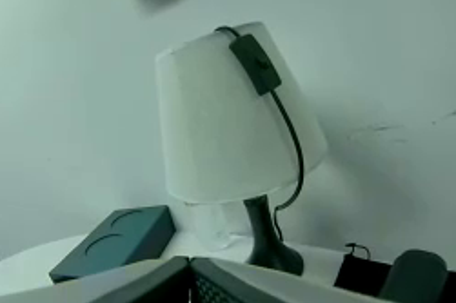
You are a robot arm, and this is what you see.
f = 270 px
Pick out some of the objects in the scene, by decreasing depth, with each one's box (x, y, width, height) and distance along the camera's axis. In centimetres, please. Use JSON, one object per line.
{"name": "dark teal box", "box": [49, 205, 127, 78], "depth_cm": 51.4}
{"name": "white table lamp", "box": [156, 24, 171, 250], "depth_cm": 27.0}

